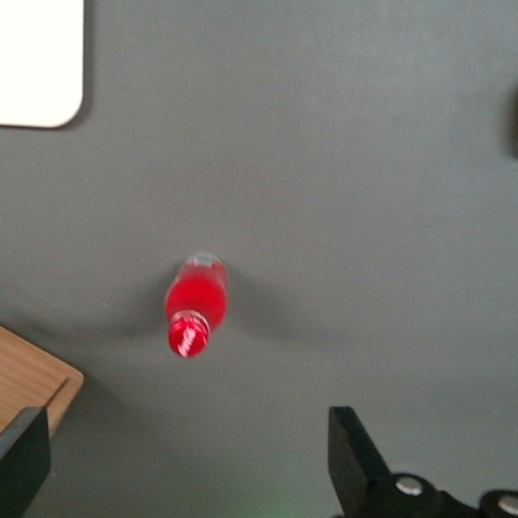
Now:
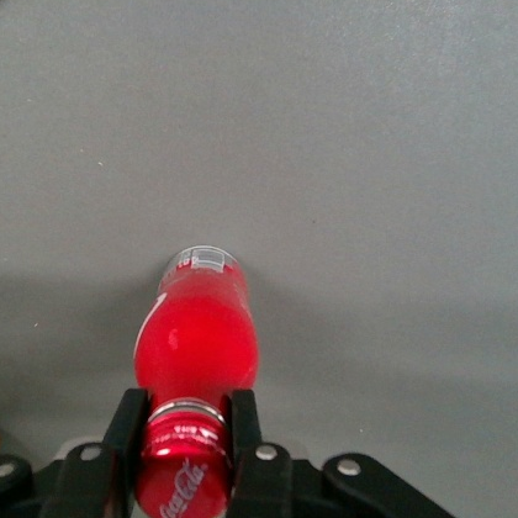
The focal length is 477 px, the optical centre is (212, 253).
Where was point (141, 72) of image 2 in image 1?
[163, 157]
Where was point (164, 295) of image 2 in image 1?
[178, 277]
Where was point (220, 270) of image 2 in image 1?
[209, 265]
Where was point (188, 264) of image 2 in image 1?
[191, 263]
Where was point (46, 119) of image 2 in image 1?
[109, 185]
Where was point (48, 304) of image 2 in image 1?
[111, 292]
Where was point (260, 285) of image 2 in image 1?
[237, 277]
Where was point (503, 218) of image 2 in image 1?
[380, 233]
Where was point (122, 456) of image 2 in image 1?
on the gripper
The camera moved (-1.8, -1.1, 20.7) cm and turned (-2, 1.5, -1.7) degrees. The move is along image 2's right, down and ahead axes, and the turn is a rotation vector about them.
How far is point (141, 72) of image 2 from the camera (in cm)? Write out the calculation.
Match in image 1: (163, 157)
Lens distortion: small
Corrected for the turn = (163, 157) rotated by (2, -1.5, 1.7) degrees = (153, 138)
Parallax in y = 138 − 72 = 66 px
Pixels from centre = 138 − 253 = -115 px
Depth = (focal length × move down − pixels from centre × move ahead) / parallax = (477 × (-1.1) − (-115) × 20.7) / 66 = (-524.7 − (-2380.5)) / 66 = 1855.8 / 66 = 28.1 cm
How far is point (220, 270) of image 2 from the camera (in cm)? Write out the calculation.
Match in image 1: (209, 265)
Lens distortion: small
Corrected for the turn = (209, 265) rotated by (2, -1.5, 1.7) degrees = (196, 248)
Parallax in x = 196 − 220 = -24 px
Pixels from centre = 196 − 212 = -16 px
Depth = (focal length × move right − pixels from centre × move ahead) / parallax = (477 × (-1.8) − (-16) × 20.7) / (-24) = (-858.6 − (-331.2)) / (-24) = -527.4 / (-24) = 22.0 cm
